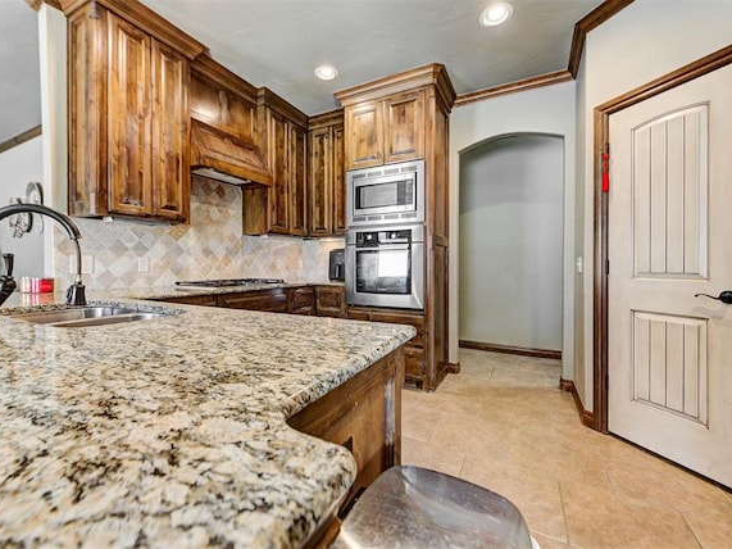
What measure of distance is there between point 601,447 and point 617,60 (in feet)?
7.70

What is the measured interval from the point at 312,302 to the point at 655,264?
266cm

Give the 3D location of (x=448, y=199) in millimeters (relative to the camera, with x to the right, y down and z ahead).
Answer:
(787, -724, 3424)

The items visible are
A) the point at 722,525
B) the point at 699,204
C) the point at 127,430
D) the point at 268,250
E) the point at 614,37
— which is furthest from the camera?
the point at 268,250

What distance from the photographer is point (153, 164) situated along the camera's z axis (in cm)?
231

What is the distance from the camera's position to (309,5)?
219 centimetres

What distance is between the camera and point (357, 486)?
878 millimetres

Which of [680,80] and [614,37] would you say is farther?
[614,37]

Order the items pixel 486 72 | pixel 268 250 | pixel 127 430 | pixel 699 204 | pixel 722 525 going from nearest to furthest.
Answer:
pixel 127 430 < pixel 722 525 < pixel 699 204 < pixel 486 72 < pixel 268 250

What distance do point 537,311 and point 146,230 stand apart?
13.5 feet

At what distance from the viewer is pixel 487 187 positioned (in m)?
4.44

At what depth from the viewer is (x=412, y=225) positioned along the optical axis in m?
3.01

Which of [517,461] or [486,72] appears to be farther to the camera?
[486,72]

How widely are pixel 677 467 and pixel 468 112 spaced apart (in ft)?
10.0

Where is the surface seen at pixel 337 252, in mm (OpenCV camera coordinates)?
(-325, -252, 3950)

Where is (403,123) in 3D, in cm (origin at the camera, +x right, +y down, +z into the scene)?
(32, -131, 306)

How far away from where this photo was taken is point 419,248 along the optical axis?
9.72 ft

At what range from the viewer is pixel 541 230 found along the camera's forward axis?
4183mm

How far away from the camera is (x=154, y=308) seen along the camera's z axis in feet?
4.71

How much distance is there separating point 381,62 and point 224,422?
310cm

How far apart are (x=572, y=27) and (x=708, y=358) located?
2233 millimetres

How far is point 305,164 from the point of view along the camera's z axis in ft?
12.7

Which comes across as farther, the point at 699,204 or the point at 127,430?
the point at 699,204
